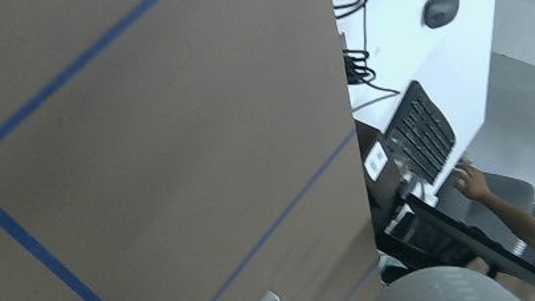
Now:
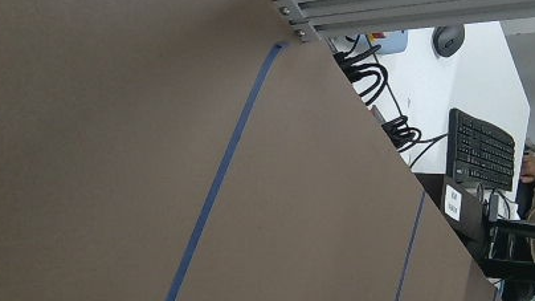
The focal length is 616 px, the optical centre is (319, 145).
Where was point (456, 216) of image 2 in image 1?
[373, 175]
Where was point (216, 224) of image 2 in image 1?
[136, 39]
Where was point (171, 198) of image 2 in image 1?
out of view
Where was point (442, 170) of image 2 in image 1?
[381, 128]
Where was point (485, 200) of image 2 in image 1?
[404, 179]
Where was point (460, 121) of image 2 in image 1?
[415, 94]
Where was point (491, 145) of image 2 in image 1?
[434, 133]
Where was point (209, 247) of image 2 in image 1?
[120, 57]
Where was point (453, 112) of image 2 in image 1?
[413, 83]
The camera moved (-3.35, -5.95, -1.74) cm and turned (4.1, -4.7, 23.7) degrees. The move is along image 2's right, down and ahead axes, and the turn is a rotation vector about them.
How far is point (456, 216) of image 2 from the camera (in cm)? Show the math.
Same point in image 1: (373, 175)
Lens distortion: small
Without the rotation = (373, 175) rotated by (-4.1, 4.7, -23.7) degrees = (440, 184)
Parallax in y = 184 - 216 = -32 px
Pixels from centre = 184 - 145 = 39 px
Depth = (focal length × move down - pixels from centre × move ahead) / parallax = (616 × (-5.95) - 39 × (-1.74)) / (-32) = (-3665.2 - (-67.86)) / (-32) = -3597.34 / (-32) = 112.4 cm
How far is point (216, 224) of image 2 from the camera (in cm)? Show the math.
Same point in image 1: (136, 39)
Lens distortion: small
Without the rotation = (136, 39) rotated by (-4.1, 4.7, -23.7) degrees = (172, 154)
Parallax in y = 154 - 224 = -70 px
Pixels from centre = 154 - 145 = 9 px
Depth = (focal length × move down - pixels from centre × move ahead) / parallax = (616 × (-5.95) - 9 × (-1.74)) / (-70) = (-3665.2 - (-15.66)) / (-70) = -3649.54 / (-70) = 52.1 cm
